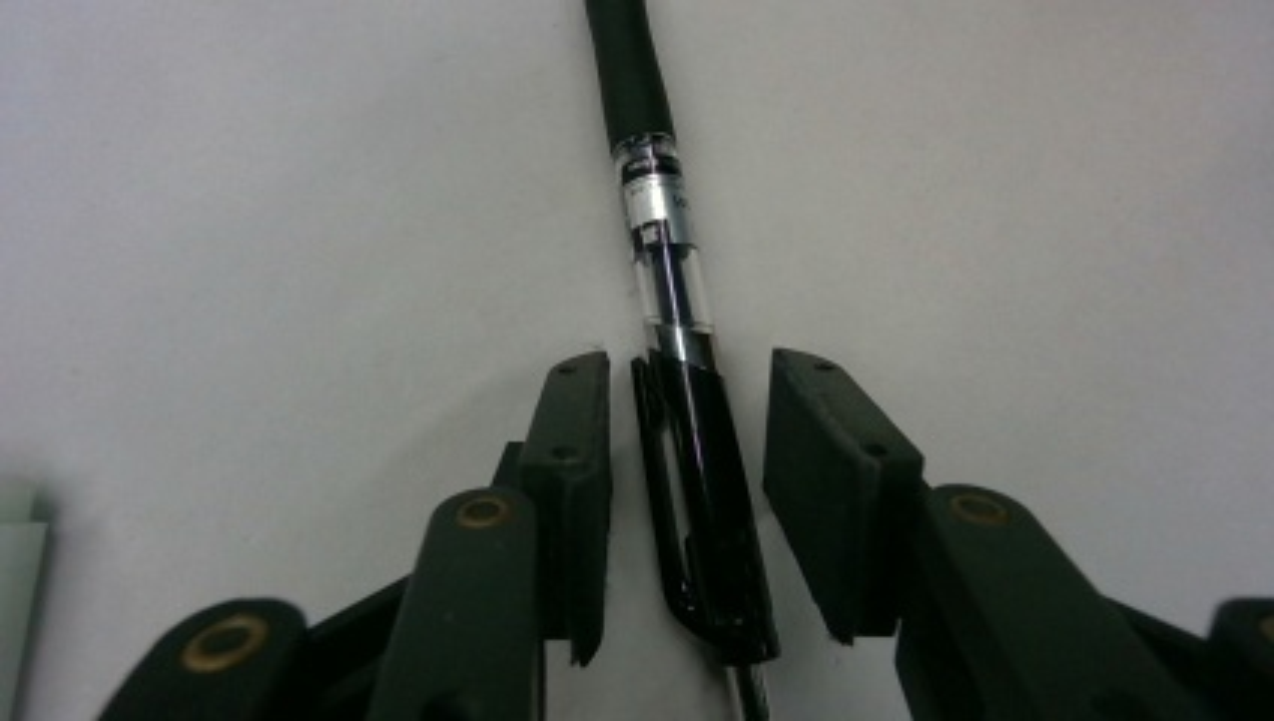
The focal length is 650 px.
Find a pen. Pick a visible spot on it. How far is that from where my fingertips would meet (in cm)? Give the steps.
Where the fingertips would meet: pixel (692, 404), depth ≈ 11.4 cm
Pen: pixel (713, 572), depth ≈ 8.6 cm
Forward = object depth - fingertip depth = 8.6 - 11.4 = -2.8 cm
Right of the fingertips ≈ 0.1 cm
Down from the fingertips ≈ 2.1 cm
Straight-line distance = sqrt(forward^2 + right^2 + down^2) = sqrt((-2.8)^2 + 0.1^2 + 2.1^2) = 3.5 cm
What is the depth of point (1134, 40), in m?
0.131
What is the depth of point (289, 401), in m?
0.114
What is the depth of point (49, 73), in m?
0.127
